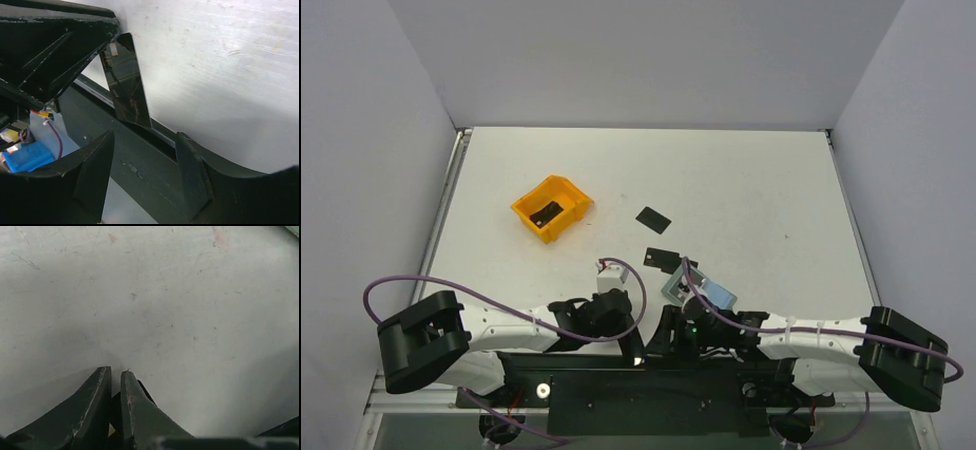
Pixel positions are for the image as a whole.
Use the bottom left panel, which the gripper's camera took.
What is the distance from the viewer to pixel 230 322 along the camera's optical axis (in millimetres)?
177

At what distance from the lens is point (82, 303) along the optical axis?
0.140m

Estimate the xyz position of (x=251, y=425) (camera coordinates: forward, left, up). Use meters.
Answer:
(0.198, -0.060, -0.052)

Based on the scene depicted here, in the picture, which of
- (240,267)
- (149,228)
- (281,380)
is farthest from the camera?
(281,380)

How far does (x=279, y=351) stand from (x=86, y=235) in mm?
128

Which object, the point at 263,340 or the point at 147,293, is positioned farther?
the point at 263,340

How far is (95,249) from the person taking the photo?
0.454 feet

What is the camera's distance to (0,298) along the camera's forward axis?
126 mm

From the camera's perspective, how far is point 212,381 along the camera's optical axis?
17.9cm

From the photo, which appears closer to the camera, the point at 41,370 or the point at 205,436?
the point at 41,370

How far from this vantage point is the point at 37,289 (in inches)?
5.17

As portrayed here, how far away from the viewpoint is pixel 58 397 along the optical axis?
14.4cm

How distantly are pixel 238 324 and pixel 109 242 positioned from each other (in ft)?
0.272

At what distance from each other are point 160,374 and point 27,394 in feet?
0.208

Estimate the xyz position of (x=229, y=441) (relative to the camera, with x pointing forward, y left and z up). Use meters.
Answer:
(0.034, -0.008, -0.011)

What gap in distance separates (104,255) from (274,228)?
95 millimetres

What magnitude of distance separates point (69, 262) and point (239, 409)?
125 millimetres

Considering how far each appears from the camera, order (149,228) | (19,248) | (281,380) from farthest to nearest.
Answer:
(281,380)
(149,228)
(19,248)

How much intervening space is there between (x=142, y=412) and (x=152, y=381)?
0.227 feet

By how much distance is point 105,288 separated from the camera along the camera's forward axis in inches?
5.65

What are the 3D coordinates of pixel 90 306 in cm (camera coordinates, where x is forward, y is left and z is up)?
(14.2, 2.6, 1.4)

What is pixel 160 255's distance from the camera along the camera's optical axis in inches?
5.98
